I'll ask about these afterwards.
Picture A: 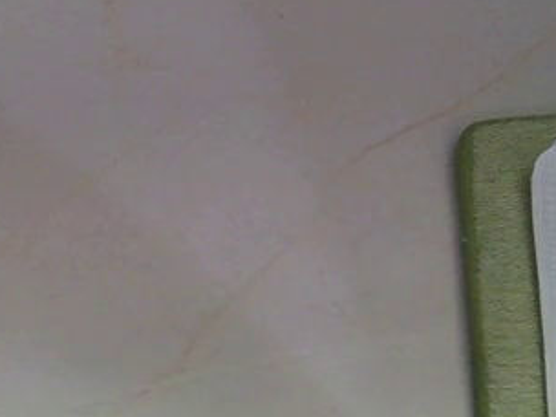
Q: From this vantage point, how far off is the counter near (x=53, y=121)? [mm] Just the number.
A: 103
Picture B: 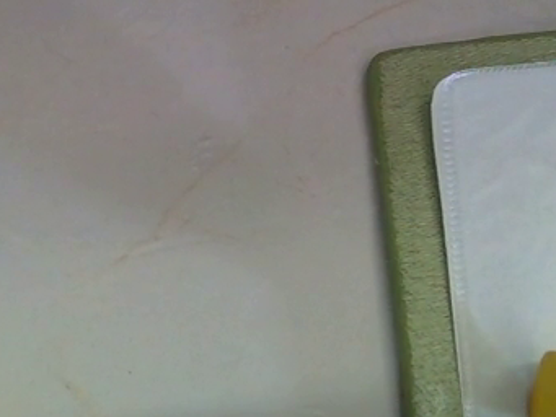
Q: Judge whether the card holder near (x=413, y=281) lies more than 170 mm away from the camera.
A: Nope.
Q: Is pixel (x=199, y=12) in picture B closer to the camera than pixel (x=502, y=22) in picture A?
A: Yep.
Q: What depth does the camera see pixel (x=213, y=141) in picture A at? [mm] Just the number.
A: 106
